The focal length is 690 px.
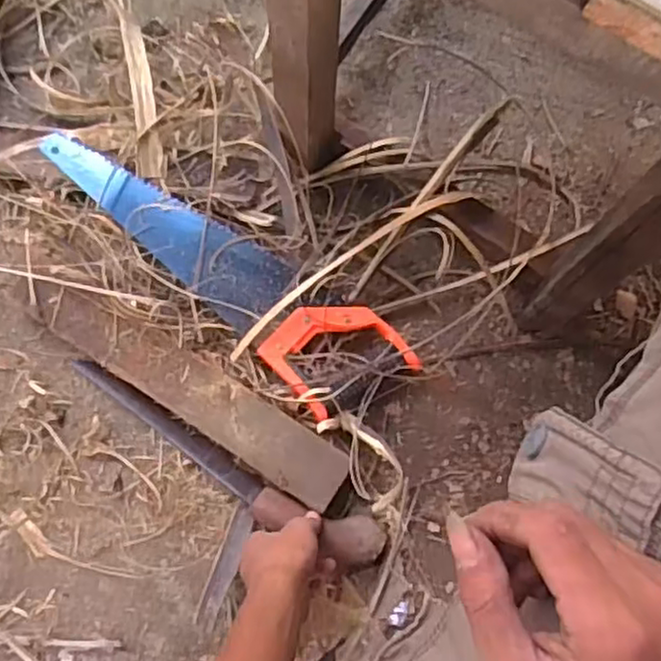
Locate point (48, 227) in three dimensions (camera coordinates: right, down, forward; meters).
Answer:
(-0.294, -0.108, 0.722)

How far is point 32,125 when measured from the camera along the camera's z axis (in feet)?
2.552

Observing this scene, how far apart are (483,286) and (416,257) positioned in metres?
0.080

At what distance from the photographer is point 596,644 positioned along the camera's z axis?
24.6cm

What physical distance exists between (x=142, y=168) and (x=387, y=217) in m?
0.258

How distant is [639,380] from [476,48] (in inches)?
24.40

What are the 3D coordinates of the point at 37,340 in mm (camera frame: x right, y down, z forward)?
(-313, 11, 742)

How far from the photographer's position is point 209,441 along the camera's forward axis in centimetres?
69.7

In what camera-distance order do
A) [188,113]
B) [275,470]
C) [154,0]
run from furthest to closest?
[154,0], [188,113], [275,470]

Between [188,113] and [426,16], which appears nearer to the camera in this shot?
[188,113]

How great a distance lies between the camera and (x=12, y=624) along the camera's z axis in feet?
2.182

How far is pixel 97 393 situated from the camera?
2.372 ft

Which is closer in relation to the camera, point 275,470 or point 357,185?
point 275,470

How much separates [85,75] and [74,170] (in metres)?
0.172

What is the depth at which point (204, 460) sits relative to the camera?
2.280 ft

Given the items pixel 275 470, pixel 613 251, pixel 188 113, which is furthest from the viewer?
pixel 188 113

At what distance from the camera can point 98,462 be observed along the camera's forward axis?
2.310 feet

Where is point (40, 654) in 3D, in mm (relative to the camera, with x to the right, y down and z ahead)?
(-274, 306, 656)

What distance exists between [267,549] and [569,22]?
1.492 ft

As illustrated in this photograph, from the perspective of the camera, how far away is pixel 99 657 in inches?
25.90

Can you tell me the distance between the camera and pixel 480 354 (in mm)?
753

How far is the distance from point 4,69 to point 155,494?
52.8 centimetres

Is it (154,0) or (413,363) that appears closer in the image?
(413,363)
